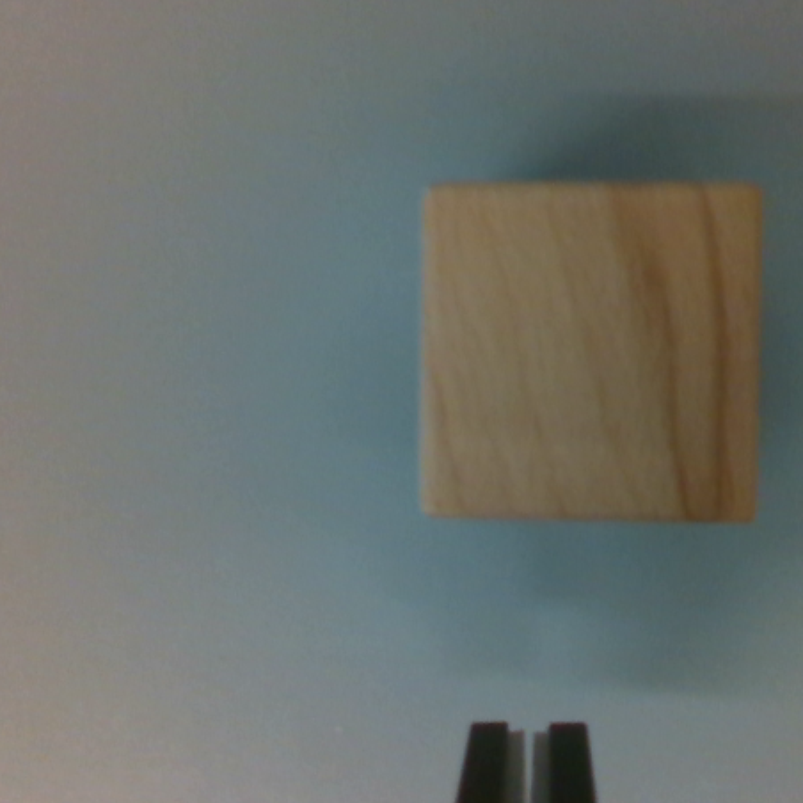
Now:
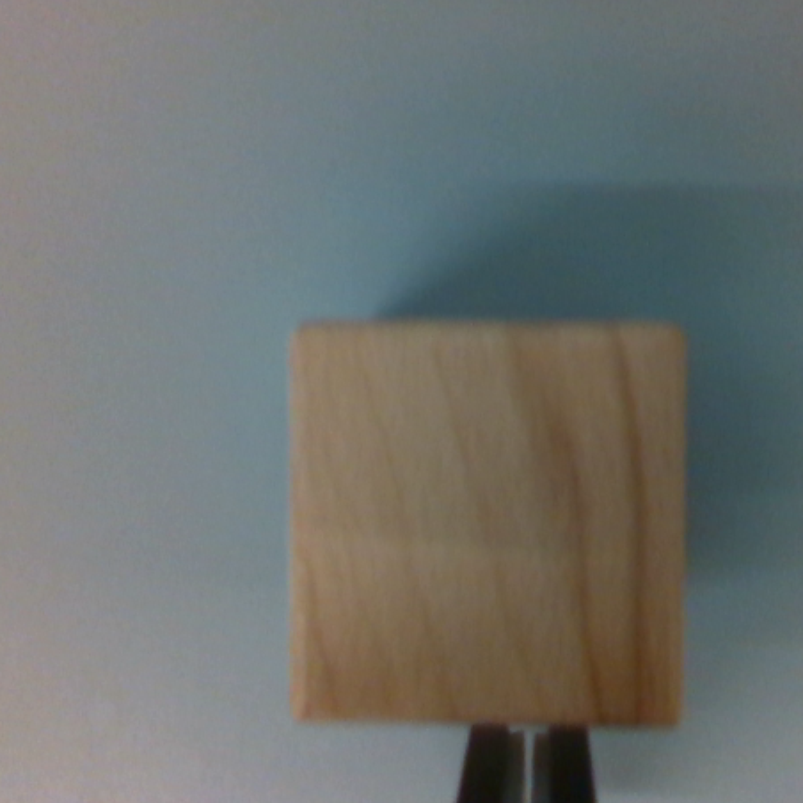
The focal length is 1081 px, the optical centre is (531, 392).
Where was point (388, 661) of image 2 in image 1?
[506, 466]
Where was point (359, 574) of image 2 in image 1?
[483, 392]
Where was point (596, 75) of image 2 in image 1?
[667, 0]
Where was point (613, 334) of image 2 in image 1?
[700, 189]
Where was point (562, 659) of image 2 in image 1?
[653, 465]
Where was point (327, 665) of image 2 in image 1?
[455, 469]
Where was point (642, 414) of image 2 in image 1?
[723, 258]
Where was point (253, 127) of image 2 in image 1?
[366, 45]
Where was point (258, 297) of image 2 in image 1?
[369, 195]
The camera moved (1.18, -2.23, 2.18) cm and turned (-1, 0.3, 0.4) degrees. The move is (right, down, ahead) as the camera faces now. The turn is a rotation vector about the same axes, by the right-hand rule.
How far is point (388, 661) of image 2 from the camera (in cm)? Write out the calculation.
Match in image 1: (506, 466)
Lens distortion: small
With the camera's turn undone = (506, 466) rotated by (1, -0.3, -0.4) degrees = (501, 447)
Parallax in y = 447 - 661 = -214 px
Pixels from centre = 447 - 392 = 55 px
Depth = (focal length * move down - pixels from centre * move ahead) / parallax = (1081 * (-2.23) - 55 * 2.18) / (-214) = (-2410.63 - 119.9) / (-214) = -2530.53 / (-214) = 11.8 cm
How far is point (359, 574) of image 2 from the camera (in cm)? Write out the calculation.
Match in image 1: (483, 392)
Lens distortion: small
With the camera's turn undone = (483, 392) rotated by (1, -0.3, -0.4) degrees = (477, 373)
Parallax in y = 373 - 574 = -201 px
Pixels from centre = 373 - 392 = -19 px
Depth = (focal length * move down - pixels from centre * move ahead) / parallax = (1081 * (-2.23) - (-19) * 2.18) / (-201) = (-2410.63 - (-41.42)) / (-201) = -2369.21 / (-201) = 11.8 cm
